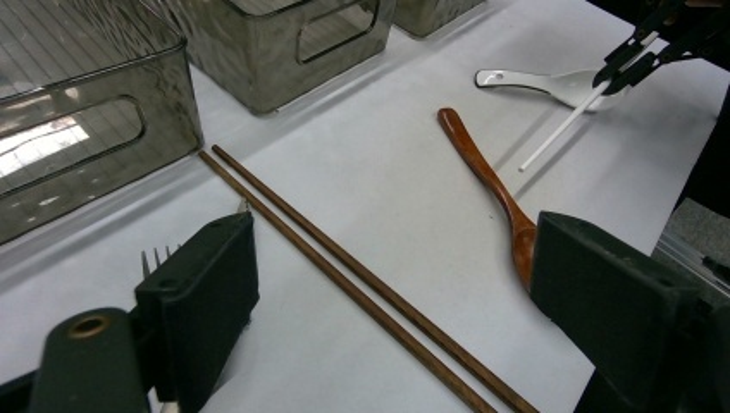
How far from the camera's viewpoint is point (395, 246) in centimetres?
23.1

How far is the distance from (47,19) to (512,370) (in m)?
0.405

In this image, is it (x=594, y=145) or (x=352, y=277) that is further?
(x=594, y=145)

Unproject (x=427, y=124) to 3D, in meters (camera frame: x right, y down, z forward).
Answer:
(0.050, -0.066, 0.298)

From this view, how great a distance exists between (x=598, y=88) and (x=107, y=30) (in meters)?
0.384

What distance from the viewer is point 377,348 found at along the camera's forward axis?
0.196 m

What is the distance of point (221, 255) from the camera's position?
0.078 meters

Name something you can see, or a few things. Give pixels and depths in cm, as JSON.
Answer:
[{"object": "brown wooden spoon", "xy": [486, 176], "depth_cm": 26.7}]

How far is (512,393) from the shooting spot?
0.628 feet

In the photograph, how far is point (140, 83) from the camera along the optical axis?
0.182 meters

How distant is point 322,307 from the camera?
0.665 ft

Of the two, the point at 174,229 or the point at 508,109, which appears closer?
the point at 174,229

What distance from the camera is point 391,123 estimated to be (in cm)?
29.2

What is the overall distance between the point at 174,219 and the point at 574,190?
281 millimetres

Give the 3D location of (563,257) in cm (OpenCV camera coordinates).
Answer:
(4.6, 1.2, 8.5)

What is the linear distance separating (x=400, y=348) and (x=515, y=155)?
18.3cm

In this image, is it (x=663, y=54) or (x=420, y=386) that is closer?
(x=420, y=386)

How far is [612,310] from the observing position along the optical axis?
0.073m
